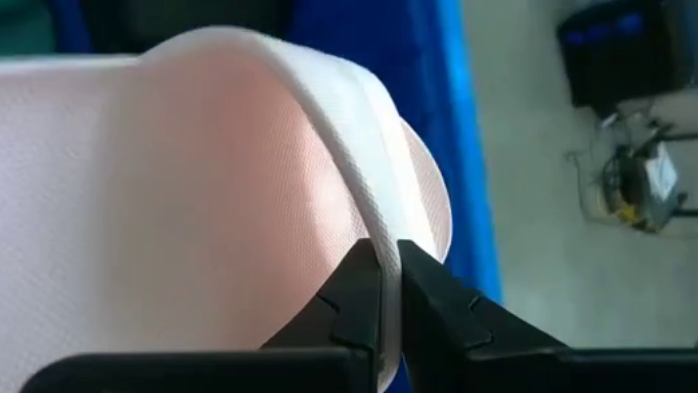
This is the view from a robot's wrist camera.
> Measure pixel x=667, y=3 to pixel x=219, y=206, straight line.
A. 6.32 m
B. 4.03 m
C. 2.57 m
C
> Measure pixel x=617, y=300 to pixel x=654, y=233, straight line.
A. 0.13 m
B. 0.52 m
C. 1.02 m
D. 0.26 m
B
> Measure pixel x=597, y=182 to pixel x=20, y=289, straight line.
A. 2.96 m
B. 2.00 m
A
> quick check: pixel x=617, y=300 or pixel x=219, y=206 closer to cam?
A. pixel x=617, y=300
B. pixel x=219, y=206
B
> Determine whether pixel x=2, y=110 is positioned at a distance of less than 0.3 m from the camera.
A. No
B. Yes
B
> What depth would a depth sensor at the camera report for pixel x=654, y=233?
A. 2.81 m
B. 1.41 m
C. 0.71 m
A
